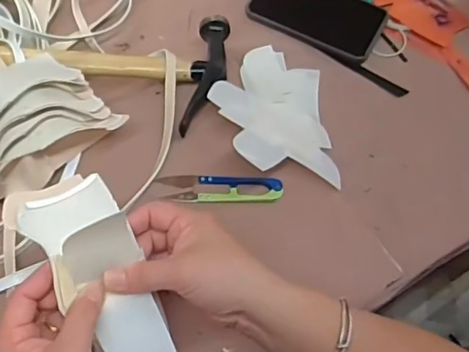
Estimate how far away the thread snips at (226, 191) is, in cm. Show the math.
Endpoints: (157, 190), (283, 190)
Real size ≈ 12.0 cm
Apparent size = 283 − 157 = 126 px
Focal length ≈ 530 px
Depth = focal length × real size / apparent size = 530 × 12.0 / 126 = 50.5 cm
